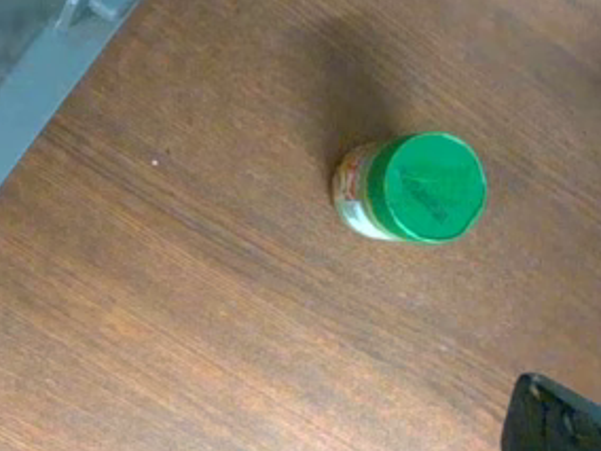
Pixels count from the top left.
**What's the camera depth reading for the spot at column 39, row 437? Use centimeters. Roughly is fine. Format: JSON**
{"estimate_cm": 43}

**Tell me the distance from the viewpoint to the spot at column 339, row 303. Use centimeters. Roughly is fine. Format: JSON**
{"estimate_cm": 50}

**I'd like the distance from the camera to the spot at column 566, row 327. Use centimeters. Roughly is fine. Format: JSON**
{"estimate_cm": 56}

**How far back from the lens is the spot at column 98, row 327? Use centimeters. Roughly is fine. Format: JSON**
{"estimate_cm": 45}

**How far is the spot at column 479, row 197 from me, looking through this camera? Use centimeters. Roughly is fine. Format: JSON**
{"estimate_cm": 44}

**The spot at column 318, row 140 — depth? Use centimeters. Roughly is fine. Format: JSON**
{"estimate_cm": 49}

